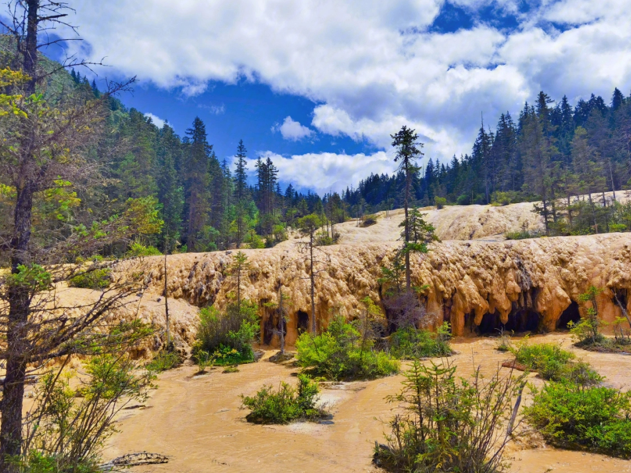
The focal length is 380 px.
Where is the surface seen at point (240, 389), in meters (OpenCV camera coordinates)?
(-2.51, 5.06, 12.51)

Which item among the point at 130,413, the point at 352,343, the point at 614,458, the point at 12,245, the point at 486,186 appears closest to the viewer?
the point at 12,245

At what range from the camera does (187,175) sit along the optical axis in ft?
154

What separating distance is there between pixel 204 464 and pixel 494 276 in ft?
70.0

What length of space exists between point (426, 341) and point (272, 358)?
23.8 ft

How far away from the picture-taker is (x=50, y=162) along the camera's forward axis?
15.5ft

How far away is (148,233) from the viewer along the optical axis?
523 cm

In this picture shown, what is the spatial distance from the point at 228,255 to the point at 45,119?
1928 cm

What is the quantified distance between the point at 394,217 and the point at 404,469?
162ft

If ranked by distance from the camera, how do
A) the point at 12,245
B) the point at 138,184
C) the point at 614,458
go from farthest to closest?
the point at 138,184 → the point at 614,458 → the point at 12,245

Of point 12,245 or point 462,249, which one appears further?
point 462,249

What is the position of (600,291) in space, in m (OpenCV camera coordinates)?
(15.02, 2.90, 20.72)

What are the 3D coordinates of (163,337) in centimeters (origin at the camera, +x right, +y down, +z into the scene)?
(-688, 457, 1689)

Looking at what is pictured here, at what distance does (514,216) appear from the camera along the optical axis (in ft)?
140

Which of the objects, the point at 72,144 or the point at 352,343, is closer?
the point at 72,144

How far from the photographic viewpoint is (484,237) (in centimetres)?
3998

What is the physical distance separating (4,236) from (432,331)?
20.7 metres

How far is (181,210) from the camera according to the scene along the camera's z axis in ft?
148

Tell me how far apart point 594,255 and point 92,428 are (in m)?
27.2

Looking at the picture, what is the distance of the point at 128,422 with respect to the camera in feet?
30.1

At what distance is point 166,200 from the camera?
44315 mm

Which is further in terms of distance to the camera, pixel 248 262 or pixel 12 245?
pixel 248 262

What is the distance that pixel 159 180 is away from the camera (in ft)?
149
